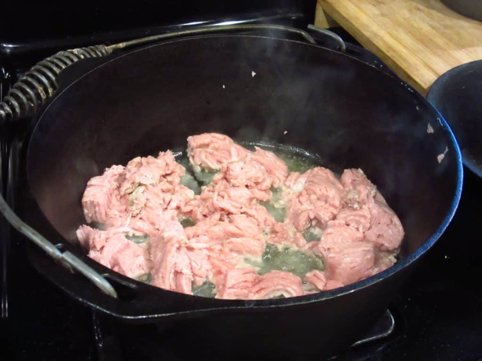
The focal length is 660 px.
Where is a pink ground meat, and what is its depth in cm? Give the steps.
Pixel: (236, 222)
Endpoints: (84, 213), (402, 232)
Apparent size = √((402 - 84)² + (232 - 213)²) = 319 px
Physical size ≈ 21.6 cm
Distance from the camera = focal length × physical size / apparent size = 660 × 21.6 / 319 = 44.7 cm
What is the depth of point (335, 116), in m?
0.50
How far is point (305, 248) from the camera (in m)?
0.44
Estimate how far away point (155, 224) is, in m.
0.45
